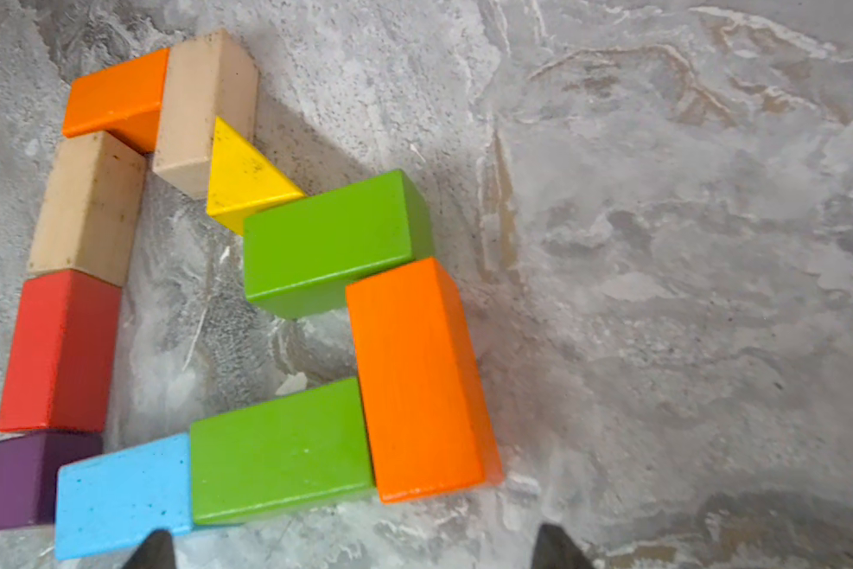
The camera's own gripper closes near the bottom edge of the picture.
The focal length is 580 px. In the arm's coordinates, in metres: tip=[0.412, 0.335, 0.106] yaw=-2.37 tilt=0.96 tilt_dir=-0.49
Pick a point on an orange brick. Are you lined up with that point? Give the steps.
Orange brick: pixel (434, 452)
Spot straight below the gripper: (481, 542)
Gap right in the picture: about -0.005 m
Gap up in the picture: about 0.021 m
Picture right, in the arm's axes = (cos(yaw), sin(yaw)) = (cos(-2.37), sin(-2.37)) = (-0.717, -0.697)
Picture up, in the arm's axes = (-sin(yaw), cos(yaw)) = (0.697, -0.717)
Move = gap right * picture right + gap up * picture up = -0.005 * (-0.717, -0.697) + 0.021 * (0.697, -0.717) = (0.018, -0.012) m
Goal = tip + move = (0.412, 0.335) + (0.018, -0.012) = (0.430, 0.323) m
Distance to move = sqrt(0.018^2 + (-0.012)^2) = 0.022 m
Lined up (within 0.02 m)? 0.022 >= 0.02, so no
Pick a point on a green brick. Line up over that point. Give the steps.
Green brick: pixel (336, 236)
Spot straight below the gripper: (481, 542)
Gap right in the picture: about -0.033 m
Gap up in the picture: about 0.084 m
Picture right, in the arm's axes = (cos(yaw), sin(yaw)) = (cos(-2.37), sin(-2.37)) = (-0.717, -0.697)
Picture up, in the arm's axes = (-sin(yaw), cos(yaw)) = (0.697, -0.717)
Move = gap right * picture right + gap up * picture up = -0.033 * (-0.717, -0.697) + 0.084 * (0.697, -0.717) = (0.082, -0.037) m
Goal = tip + move = (0.412, 0.335) + (0.082, -0.037) = (0.494, 0.298) m
Distance to move = sqrt(0.082^2 + (-0.037)^2) = 0.090 m
Lined up to begin with (within 0.02 m)? 0.090 >= 0.02, so no
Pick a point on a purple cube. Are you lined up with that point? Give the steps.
Purple cube: pixel (25, 460)
Spot straight below the gripper: (481, 542)
Gap right in the picture: about -0.159 m
Gap up in the picture: about 0.023 m
Picture right, in the arm's axes = (cos(yaw), sin(yaw)) = (cos(-2.37), sin(-2.37)) = (-0.717, -0.697)
Picture up, in the arm's axes = (-sin(yaw), cos(yaw)) = (0.697, -0.717)
Move = gap right * picture right + gap up * picture up = -0.159 * (-0.717, -0.697) + 0.023 * (0.697, -0.717) = (0.130, 0.094) m
Goal = tip + move = (0.412, 0.335) + (0.130, 0.094) = (0.542, 0.429) m
Distance to move = sqrt(0.130^2 + 0.094^2) = 0.160 m
Lined up (within 0.02 m)? 0.160 >= 0.02, so no
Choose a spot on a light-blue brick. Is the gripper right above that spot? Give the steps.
Light-blue brick: pixel (124, 492)
Spot straight below the gripper: (481, 542)
Gap right in the picture: about -0.110 m
Gap up in the picture: about 0.013 m
Picture right, in the arm's axes = (cos(yaw), sin(yaw)) = (cos(-2.37), sin(-2.37)) = (-0.717, -0.697)
Picture up, in the arm's axes = (-sin(yaw), cos(yaw)) = (0.697, -0.717)
Move = gap right * picture right + gap up * picture up = -0.110 * (-0.717, -0.697) + 0.013 * (0.697, -0.717) = (0.088, 0.067) m
Goal = tip + move = (0.412, 0.335) + (0.088, 0.067) = (0.500, 0.402) m
Distance to move = sqrt(0.088^2 + 0.067^2) = 0.111 m
Lined up (within 0.02 m)? 0.111 >= 0.02, so no
